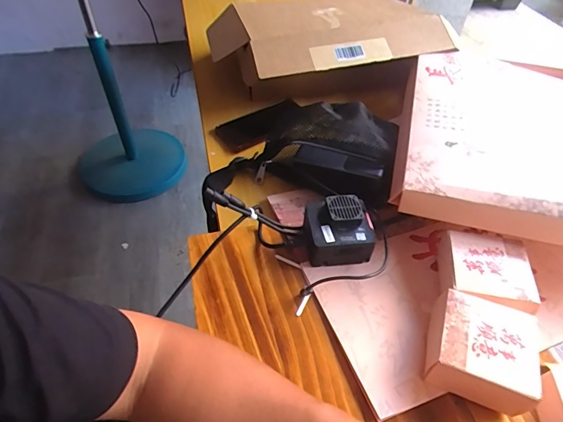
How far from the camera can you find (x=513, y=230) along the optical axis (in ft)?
1.524

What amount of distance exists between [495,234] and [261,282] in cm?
28.6

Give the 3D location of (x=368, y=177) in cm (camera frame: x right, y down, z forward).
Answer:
(12.1, -4.6, 54.4)

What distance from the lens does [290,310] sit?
1.475 feet

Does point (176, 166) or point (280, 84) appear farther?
point (176, 166)

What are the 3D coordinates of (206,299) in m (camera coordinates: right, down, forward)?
(-0.089, 0.104, 0.459)

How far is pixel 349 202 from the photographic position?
481 millimetres

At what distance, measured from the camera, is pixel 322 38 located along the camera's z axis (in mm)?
694

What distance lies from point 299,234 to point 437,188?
0.583 ft

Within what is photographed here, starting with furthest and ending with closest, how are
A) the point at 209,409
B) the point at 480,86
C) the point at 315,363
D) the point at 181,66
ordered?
the point at 181,66 > the point at 480,86 > the point at 315,363 > the point at 209,409

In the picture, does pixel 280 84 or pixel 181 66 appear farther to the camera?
pixel 181 66

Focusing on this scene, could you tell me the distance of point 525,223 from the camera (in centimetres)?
45.5

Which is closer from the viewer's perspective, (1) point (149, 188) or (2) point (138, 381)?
(2) point (138, 381)

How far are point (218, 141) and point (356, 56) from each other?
28.0cm

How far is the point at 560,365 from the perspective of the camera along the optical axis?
408mm

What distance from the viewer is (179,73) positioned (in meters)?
2.147

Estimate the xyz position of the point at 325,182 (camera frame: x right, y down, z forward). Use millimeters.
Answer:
(63, -41, 566)

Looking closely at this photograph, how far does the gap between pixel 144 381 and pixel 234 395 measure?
0.251 feet

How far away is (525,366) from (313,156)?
34.9 centimetres

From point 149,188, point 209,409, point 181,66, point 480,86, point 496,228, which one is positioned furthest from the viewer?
point 181,66

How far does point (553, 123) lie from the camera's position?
0.587 m

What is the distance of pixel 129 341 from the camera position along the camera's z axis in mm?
325

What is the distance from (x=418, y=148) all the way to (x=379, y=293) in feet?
0.636
